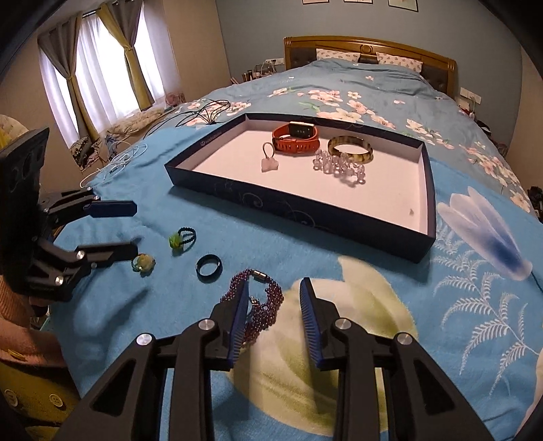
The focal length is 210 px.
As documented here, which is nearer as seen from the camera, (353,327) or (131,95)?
(353,327)

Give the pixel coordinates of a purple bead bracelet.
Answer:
(264, 305)

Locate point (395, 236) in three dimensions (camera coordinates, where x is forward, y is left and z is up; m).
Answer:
(0.133, -0.089, -0.001)

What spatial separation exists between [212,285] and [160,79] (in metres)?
2.975

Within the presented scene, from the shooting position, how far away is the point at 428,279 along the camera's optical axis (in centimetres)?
12.7

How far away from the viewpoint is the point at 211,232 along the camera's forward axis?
188 millimetres

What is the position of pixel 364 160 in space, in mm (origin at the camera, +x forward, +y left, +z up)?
(233, -116, 94)

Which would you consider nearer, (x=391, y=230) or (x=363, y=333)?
(x=363, y=333)

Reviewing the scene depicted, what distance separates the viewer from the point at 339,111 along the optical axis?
0.497 metres

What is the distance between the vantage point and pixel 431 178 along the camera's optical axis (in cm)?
15.8

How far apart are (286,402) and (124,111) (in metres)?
2.801

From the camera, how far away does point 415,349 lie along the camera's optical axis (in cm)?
5.6

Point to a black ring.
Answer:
(209, 268)

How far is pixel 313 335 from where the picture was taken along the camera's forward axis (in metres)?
0.083

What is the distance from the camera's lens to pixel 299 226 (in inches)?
7.04

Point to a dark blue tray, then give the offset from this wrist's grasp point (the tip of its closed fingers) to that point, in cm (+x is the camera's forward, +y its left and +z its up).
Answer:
[288, 210], offset (4.5, -1.2, 5.7)

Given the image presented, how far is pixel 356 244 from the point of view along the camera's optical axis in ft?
0.518

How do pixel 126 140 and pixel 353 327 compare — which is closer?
pixel 353 327

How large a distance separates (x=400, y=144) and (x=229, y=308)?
0.941 ft

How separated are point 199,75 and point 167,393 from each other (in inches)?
114.41
